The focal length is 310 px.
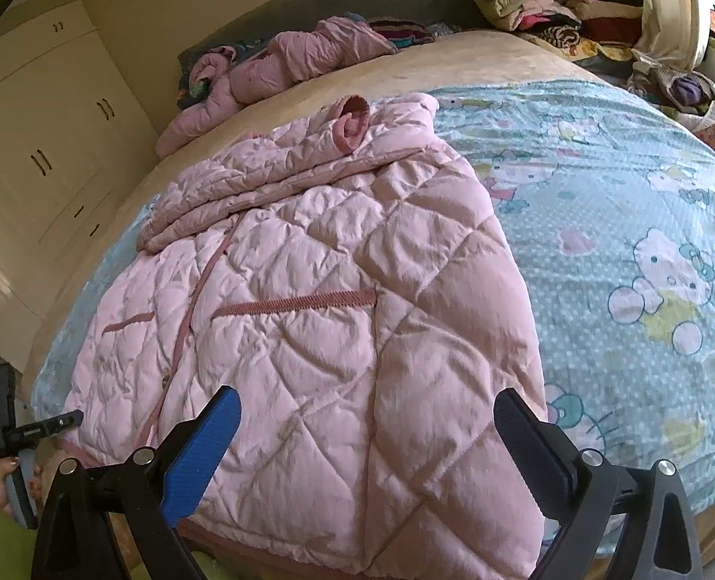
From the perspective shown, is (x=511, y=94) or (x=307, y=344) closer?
(x=307, y=344)

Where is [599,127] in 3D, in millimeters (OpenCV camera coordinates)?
(333, -234, 292)

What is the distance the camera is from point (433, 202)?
0.762ft

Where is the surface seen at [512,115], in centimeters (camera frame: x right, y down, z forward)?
(23.0, -26.7, 37.3)

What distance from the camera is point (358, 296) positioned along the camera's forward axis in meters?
0.200

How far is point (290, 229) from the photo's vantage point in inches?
11.19

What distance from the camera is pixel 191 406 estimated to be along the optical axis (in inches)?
7.33

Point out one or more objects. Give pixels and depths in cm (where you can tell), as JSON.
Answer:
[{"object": "beige bed", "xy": [419, 56], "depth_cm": 89.7}, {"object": "blanket", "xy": [648, 255]}, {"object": "wardrobe", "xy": [29, 137]}]

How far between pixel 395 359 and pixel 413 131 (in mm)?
266

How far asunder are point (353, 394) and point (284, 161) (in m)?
0.287

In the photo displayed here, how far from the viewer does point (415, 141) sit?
307mm

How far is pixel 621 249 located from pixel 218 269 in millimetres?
356

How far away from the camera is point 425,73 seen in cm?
68.4

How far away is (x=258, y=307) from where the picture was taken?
8.80 inches

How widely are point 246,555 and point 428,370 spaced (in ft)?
0.534

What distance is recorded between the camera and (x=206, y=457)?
76 mm

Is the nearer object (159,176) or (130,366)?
(130,366)

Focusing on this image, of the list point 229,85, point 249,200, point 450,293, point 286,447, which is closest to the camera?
point 286,447
